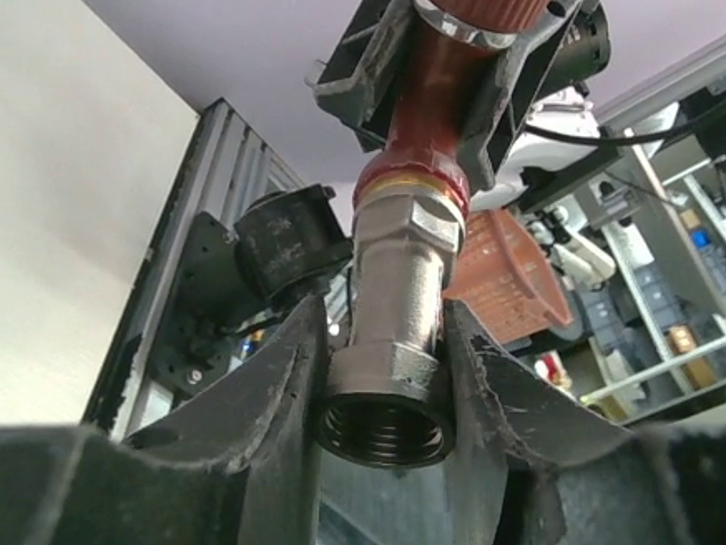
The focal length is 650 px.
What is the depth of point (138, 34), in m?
0.732
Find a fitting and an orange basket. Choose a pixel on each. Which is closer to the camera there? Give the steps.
Fitting: pixel (386, 399), depth ≈ 11.0 cm
Orange basket: pixel (505, 278), depth ≈ 92.5 cm
Depths: 11.0 < 92.5
Answer: fitting
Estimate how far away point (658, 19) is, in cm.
74.8
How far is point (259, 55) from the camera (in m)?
0.760
